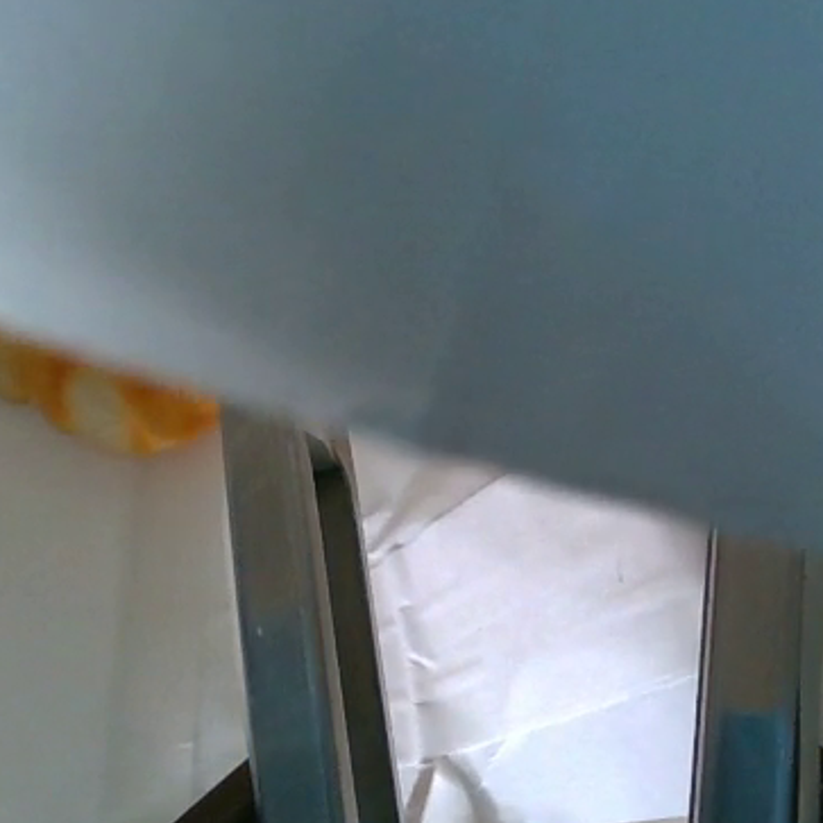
Measured from the fingertips, the golden-orange ridged plastic croissant located at <123, 413> is 0.136 m away.
